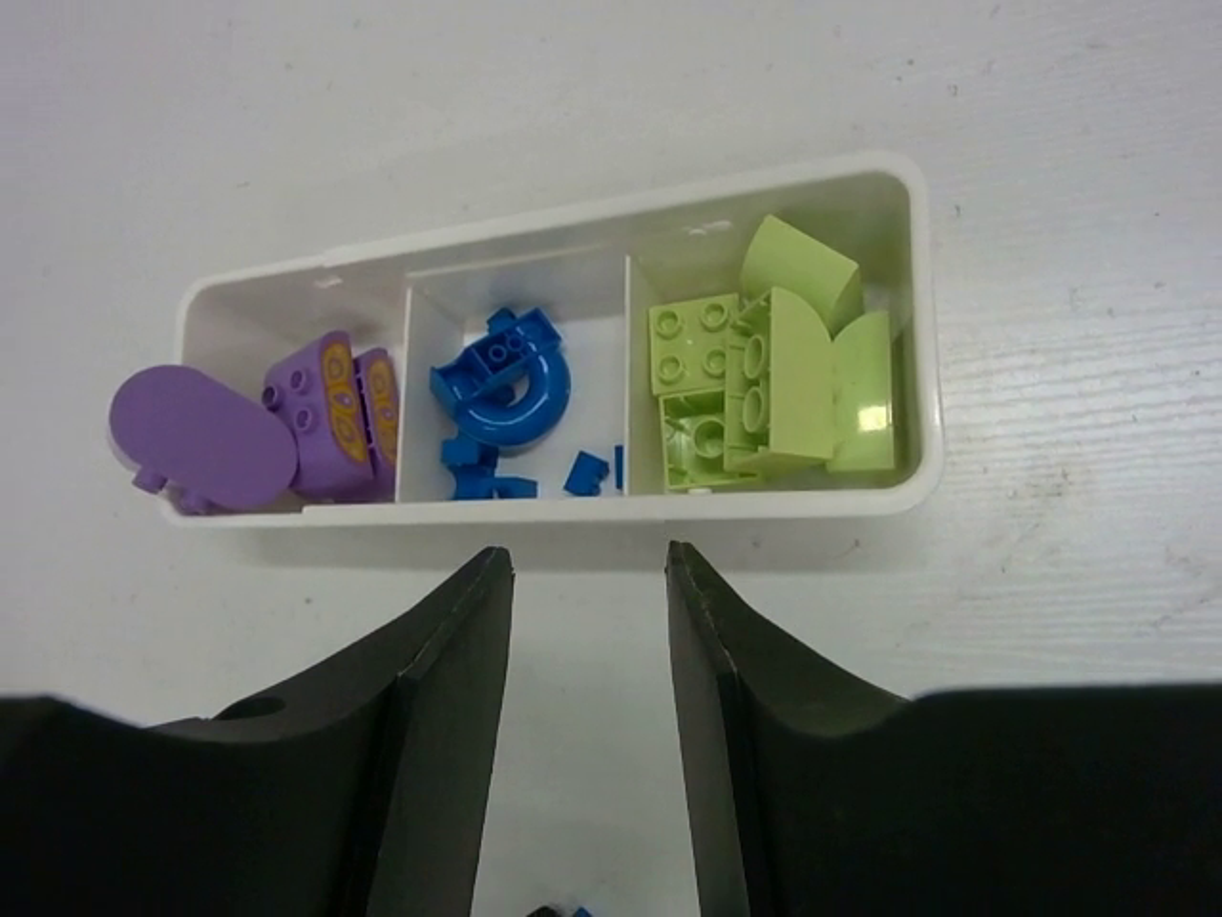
Input: If a robot asked for the item further right, in the camera's view, chose wrongly, which did it take, the purple lego @ (193, 434) or the yellow-green block @ (787, 258)?
Output: the purple lego
Input: With pixel x growing to the right, is the x of the yellow-green block @ (787, 258) minus the x of the purple lego @ (193, 434) negative or positive?
Output: positive
Input: If this photo were flipped upside down, would the purple lego @ (193, 434) appear above the yellow-green block @ (787, 258)?
Output: yes
